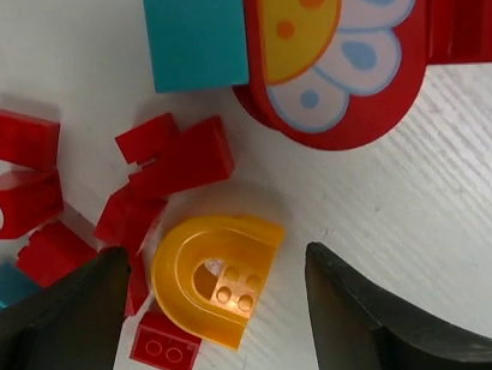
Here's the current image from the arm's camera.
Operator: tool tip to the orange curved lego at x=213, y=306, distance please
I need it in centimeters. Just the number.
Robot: 2.4
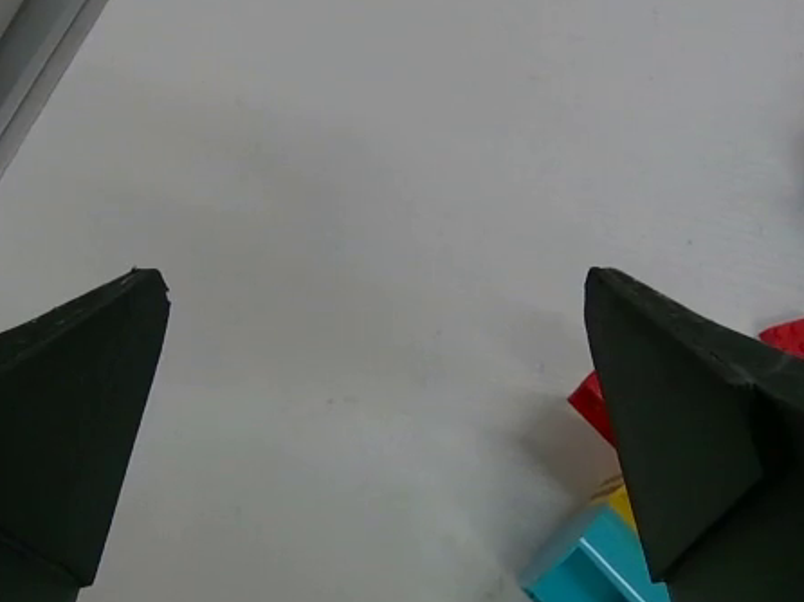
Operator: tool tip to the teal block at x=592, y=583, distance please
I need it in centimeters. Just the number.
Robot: 14.1
